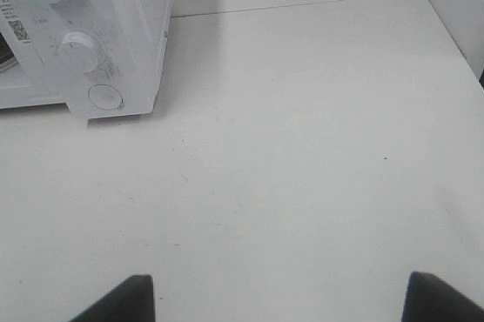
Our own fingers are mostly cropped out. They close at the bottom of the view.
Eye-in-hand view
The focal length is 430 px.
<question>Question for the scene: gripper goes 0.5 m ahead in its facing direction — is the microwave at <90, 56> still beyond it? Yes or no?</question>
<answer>No</answer>
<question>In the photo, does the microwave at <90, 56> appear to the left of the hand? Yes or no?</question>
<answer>Yes</answer>
